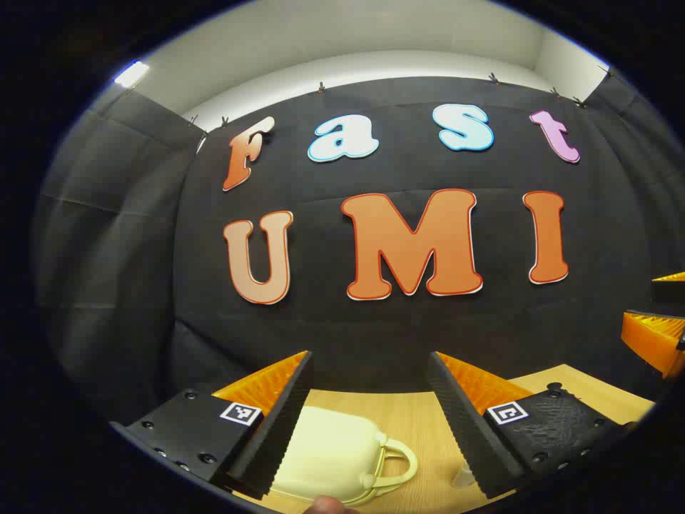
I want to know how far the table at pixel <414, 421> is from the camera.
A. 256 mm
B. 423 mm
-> B. 423 mm
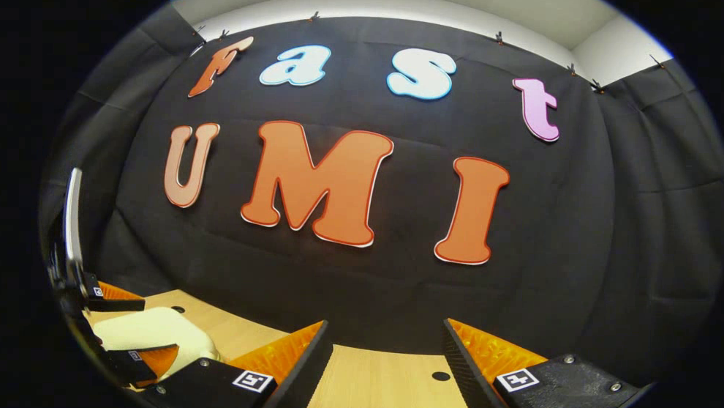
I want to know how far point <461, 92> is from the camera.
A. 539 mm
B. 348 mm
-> A. 539 mm
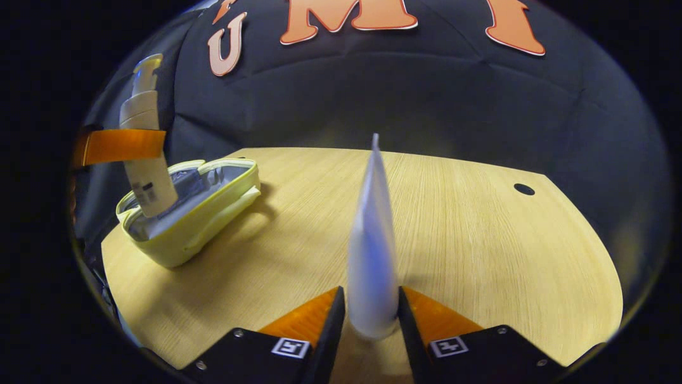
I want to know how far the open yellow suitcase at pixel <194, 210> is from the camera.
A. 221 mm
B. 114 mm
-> A. 221 mm
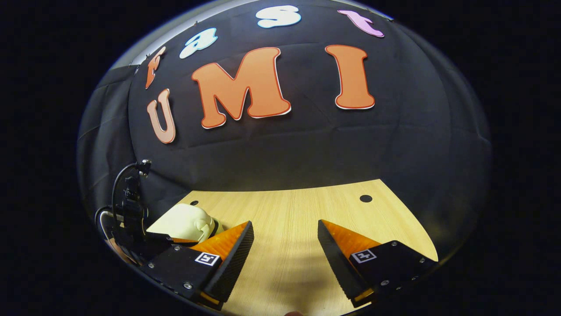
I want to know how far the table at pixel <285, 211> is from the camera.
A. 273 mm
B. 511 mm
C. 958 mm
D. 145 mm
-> B. 511 mm
